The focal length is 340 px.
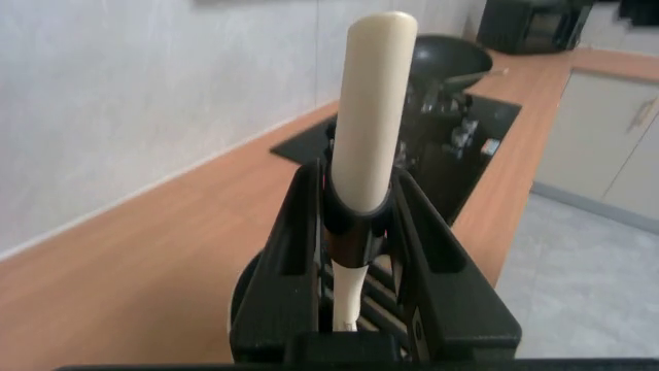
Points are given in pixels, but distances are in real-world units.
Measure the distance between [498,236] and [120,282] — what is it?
56.6cm

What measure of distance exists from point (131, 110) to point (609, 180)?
6.323ft

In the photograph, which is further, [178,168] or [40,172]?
[178,168]

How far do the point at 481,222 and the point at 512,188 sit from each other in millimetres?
137

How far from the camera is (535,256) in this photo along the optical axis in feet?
4.764

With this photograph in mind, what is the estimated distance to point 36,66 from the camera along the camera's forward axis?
0.414 metres

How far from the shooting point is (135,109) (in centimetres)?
54.1

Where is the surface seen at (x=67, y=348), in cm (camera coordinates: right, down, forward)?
(-27.6, 17.1, 34.8)

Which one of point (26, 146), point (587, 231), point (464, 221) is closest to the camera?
point (26, 146)

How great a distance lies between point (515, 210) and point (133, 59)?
688 millimetres

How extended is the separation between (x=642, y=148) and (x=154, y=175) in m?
1.894

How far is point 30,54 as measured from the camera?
0.405 metres

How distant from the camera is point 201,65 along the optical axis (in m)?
0.613

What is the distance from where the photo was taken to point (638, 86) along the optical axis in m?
1.289

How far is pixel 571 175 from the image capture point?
1607 millimetres

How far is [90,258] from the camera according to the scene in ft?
1.496

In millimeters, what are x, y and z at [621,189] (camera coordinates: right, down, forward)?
(1380, 6, 1537)

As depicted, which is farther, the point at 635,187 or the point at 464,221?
the point at 635,187

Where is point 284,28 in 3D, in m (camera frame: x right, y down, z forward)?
(-0.098, -0.365, 0.761)

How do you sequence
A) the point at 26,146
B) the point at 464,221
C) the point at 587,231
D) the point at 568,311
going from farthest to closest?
1. the point at 587,231
2. the point at 568,311
3. the point at 464,221
4. the point at 26,146

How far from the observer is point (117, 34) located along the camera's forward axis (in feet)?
1.561

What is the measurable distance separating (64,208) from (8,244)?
78 mm
